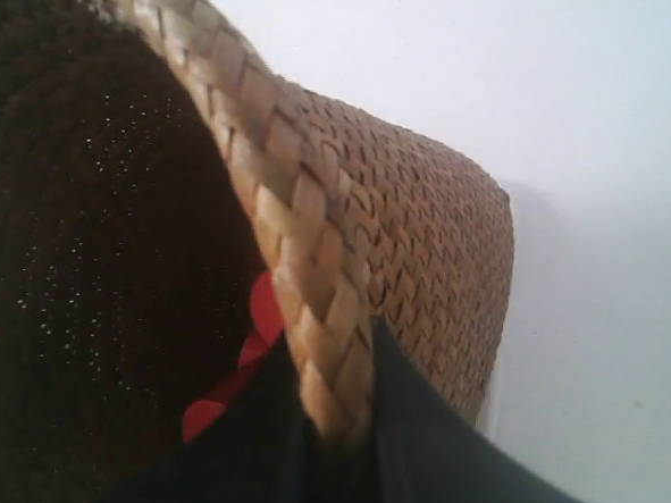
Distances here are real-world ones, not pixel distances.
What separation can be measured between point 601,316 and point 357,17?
1.060 feet

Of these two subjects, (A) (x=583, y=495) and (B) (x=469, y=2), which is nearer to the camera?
(A) (x=583, y=495)

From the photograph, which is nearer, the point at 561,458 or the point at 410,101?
the point at 561,458

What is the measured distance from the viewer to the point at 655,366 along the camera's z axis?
36.5 centimetres

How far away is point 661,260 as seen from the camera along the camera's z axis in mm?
387

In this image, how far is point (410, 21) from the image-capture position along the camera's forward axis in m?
0.490

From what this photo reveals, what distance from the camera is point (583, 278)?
1.281ft

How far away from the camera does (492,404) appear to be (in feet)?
1.226

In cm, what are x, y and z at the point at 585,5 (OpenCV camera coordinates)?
(21.1, -20.8, 46.6)

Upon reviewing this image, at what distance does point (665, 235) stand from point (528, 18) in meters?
0.213

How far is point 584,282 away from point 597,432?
97 millimetres

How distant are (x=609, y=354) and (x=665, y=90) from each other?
0.701ft

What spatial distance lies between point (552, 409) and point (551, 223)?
12.9 cm

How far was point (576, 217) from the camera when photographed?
1.330 ft

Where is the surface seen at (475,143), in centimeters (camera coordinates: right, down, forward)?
(11.0, -8.5, 43.9)

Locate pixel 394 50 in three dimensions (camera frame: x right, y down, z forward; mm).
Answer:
(52, -175, 481)

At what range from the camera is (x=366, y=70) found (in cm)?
47.8

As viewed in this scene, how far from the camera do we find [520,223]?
41.0cm

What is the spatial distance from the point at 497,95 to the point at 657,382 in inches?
9.35

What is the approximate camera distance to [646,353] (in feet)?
1.210
